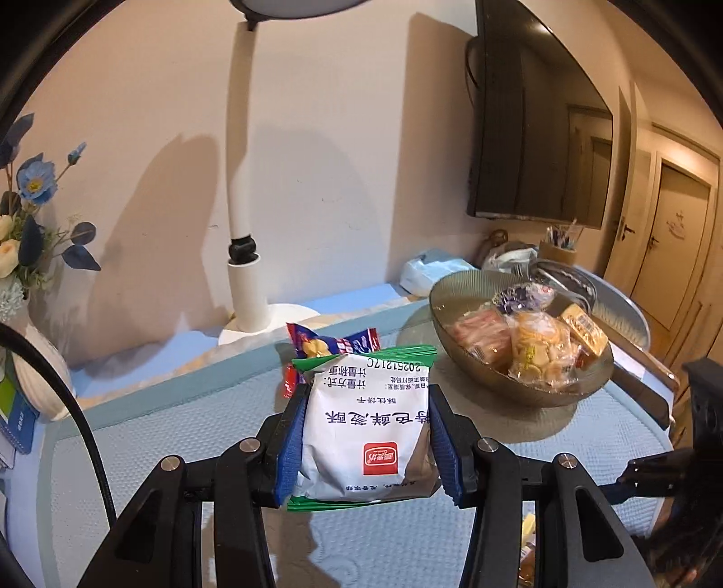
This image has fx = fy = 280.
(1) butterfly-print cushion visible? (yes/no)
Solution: No.
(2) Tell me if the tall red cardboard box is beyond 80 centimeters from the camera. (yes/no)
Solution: No tall red cardboard box in view.
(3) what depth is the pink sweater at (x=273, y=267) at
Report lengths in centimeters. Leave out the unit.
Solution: No pink sweater in view.
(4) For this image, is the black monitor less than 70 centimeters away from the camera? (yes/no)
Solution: Yes.
